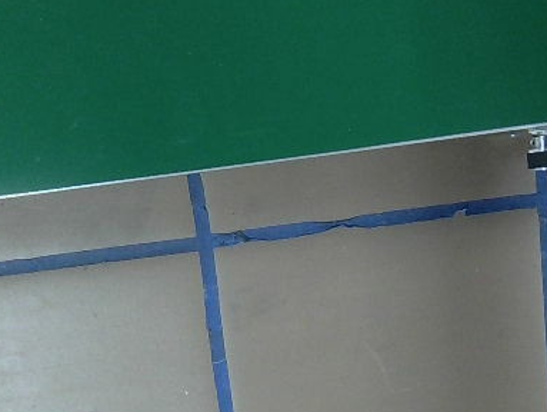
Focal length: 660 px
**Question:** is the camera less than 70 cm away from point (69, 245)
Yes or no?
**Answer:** yes

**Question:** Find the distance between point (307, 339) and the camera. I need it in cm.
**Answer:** About 46.4 cm.

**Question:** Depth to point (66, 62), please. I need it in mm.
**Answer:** Depth: 372 mm.

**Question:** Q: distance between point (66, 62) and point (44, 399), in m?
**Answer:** Roughly 0.235 m in a straight line.

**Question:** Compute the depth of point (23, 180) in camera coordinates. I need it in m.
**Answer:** 0.372 m, roughly.

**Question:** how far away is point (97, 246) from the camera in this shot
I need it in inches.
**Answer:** That's 17.8 in.

